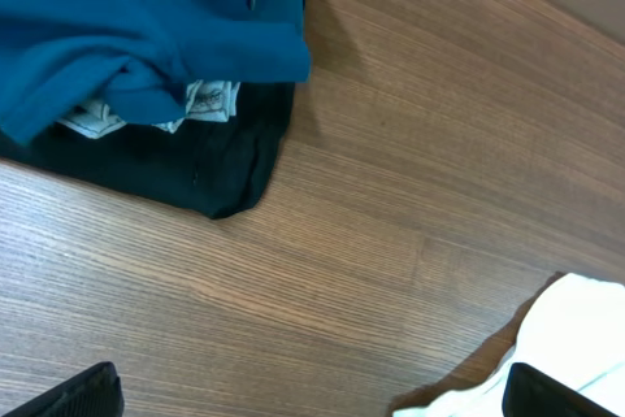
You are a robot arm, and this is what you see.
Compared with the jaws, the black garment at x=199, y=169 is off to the left.
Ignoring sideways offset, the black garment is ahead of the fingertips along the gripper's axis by 7.5 inches.
